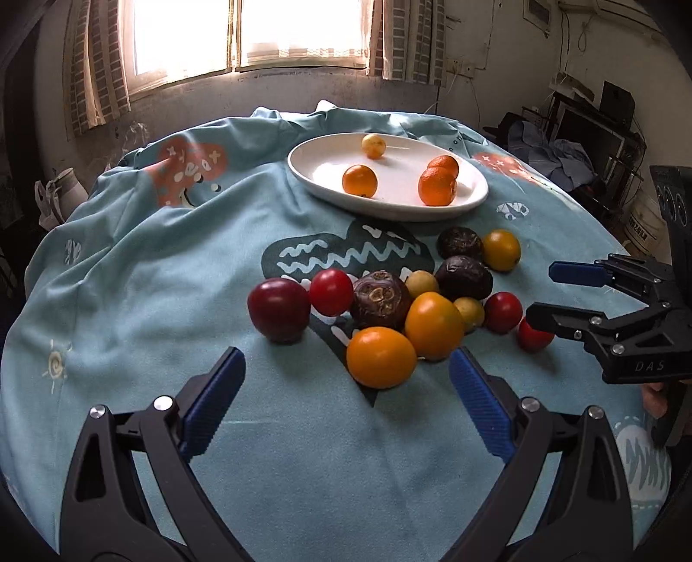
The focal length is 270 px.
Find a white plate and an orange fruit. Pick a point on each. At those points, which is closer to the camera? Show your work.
White plate: pixel (312, 170), depth ≈ 32.4 cm
Orange fruit: pixel (381, 357), depth ≈ 13.3 cm
Comparison: 13.3 < 32.4
Answer: orange fruit
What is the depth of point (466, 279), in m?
0.170
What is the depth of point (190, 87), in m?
0.723
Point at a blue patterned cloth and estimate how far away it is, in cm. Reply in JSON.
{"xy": [130, 259], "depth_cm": 18.9}
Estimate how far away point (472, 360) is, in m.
0.094
